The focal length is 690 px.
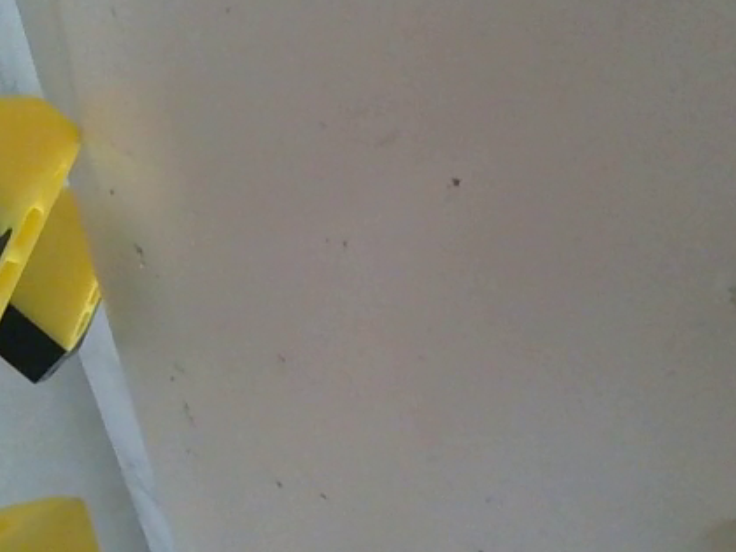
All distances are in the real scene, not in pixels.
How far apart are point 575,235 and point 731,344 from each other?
0.081 feet

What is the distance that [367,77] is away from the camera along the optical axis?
0.116 meters

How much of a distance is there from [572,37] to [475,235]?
0.035m

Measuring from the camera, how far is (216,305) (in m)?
0.186

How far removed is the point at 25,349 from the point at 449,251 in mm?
194

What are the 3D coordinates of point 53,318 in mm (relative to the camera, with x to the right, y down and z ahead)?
(-112, 15, 254)

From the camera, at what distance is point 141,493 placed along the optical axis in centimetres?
45.5

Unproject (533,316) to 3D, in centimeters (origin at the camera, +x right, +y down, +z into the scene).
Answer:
(2.6, 0.6, 10.5)

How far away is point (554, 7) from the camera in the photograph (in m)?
0.086

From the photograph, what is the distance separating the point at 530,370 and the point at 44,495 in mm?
473

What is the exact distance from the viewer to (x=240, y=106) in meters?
0.145

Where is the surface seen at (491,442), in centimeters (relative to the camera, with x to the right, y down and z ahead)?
(2.2, 3.0, 12.3)

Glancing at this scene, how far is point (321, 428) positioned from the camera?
0.553 ft

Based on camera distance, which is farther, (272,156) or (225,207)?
(225,207)

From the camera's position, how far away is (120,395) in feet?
1.310

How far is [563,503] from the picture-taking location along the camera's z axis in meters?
0.114

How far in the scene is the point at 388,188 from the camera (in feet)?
0.397

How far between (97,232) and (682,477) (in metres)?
0.193

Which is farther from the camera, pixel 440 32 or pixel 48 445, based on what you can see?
pixel 48 445

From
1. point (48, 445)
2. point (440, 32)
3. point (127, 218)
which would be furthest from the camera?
point (48, 445)

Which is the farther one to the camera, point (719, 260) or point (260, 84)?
point (260, 84)

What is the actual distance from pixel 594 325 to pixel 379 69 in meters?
0.054

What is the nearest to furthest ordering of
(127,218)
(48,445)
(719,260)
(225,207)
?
1. (719,260)
2. (225,207)
3. (127,218)
4. (48,445)
